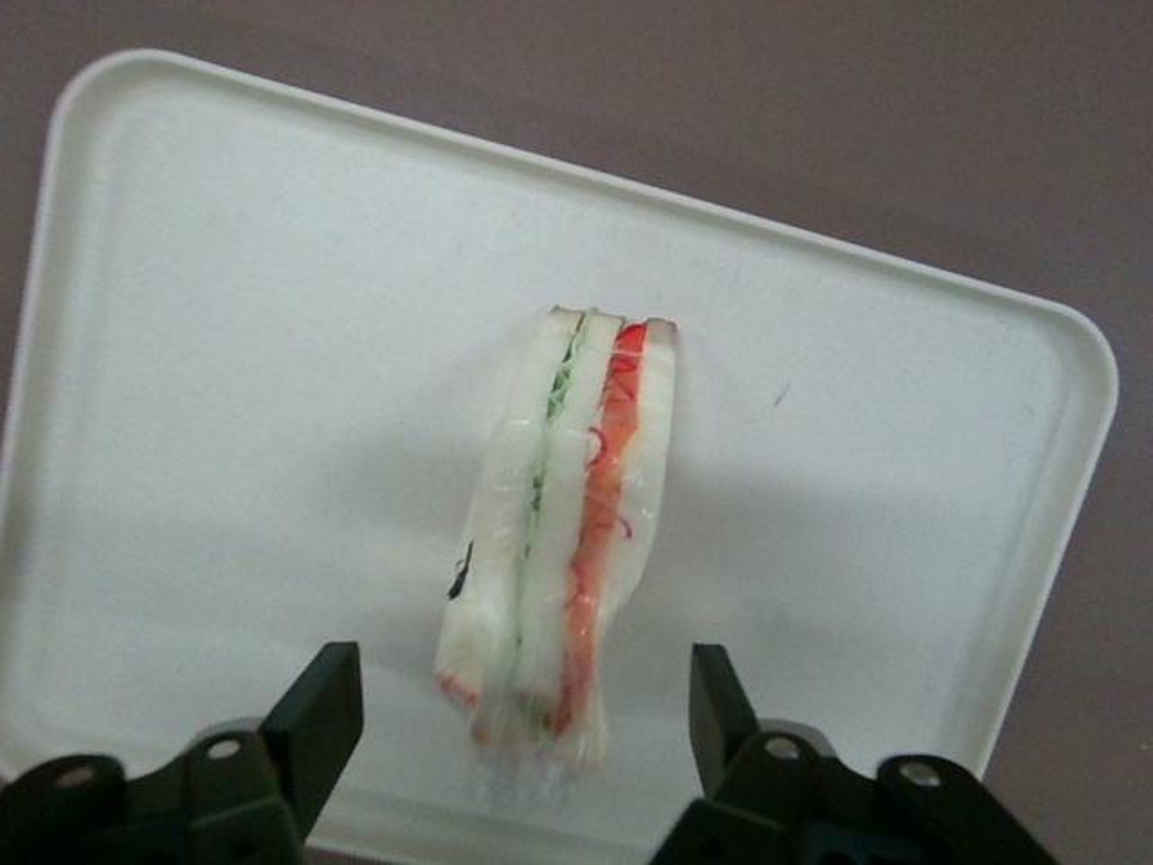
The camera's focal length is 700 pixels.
**Question:** If the robot picked up the sandwich, would it need to carry it left or right to reach the tray near 236,325?
1: right
2: left
**Answer:** 2

**Question:** Is the sandwich too big across to fit between gripper fingers set to 4 cm?
1: No
2: Yes
**Answer:** 2

**Question:** Which way does the sandwich have to go in the picture to reach the tray near 236,325? Up or down?
1: down
2: up
**Answer:** 2

